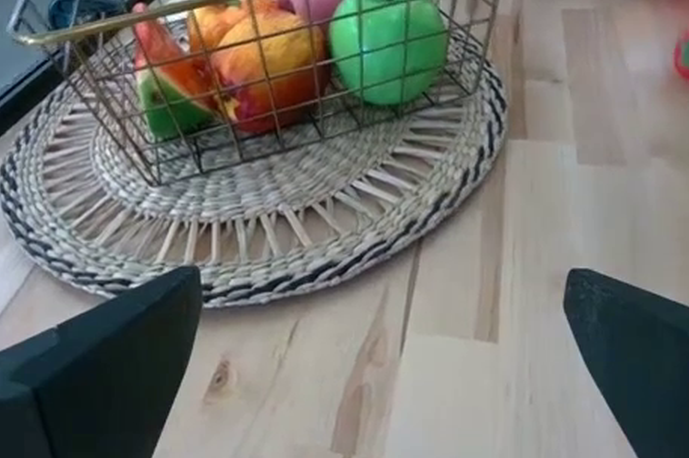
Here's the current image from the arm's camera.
Forward gap along the gripper's pointing direction between gripper tips and the green apple at (389,33) (meters)?
Answer:
0.236m.
From the wrist camera, does the green apple at (389,33) show up left or right of the gripper?
Answer:
Right.
Does pointing the jaws straight at the green apple at (389,33) require an upward or a downward shift in the gripper camera image?
Answer:
Up.
